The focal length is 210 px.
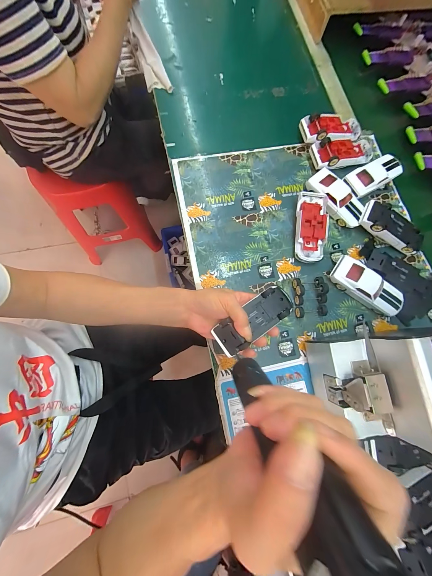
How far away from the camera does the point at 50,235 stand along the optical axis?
1178 mm

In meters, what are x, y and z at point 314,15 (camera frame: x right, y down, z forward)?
(0.240, -0.667, 0.527)

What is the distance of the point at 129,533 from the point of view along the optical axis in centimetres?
23.3

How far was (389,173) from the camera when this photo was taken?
434 mm

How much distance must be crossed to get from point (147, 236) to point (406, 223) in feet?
3.304

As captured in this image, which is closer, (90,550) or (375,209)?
(90,550)

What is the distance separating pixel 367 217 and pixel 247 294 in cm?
26.8

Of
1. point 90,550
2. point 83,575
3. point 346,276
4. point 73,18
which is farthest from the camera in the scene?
point 73,18

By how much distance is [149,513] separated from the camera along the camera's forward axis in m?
0.233

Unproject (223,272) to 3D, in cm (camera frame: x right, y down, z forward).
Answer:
(1.3, -2.8, 39.4)

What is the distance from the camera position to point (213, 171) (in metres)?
0.441

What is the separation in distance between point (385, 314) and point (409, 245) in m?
0.144

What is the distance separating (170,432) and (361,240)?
0.560 m

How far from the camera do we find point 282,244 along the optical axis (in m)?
0.416

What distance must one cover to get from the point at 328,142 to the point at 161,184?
1.931 ft

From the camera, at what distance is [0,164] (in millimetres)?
1307

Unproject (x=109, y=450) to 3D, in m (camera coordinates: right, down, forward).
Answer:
(-0.203, 0.310, 0.410)

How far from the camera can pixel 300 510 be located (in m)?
0.092

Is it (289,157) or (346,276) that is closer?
(346,276)

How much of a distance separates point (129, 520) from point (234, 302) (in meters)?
0.281

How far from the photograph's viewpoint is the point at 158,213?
113.9 cm

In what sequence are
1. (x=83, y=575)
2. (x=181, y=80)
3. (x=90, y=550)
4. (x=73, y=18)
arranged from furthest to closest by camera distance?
(x=181, y=80), (x=73, y=18), (x=90, y=550), (x=83, y=575)

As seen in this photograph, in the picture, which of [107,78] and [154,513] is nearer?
[154,513]
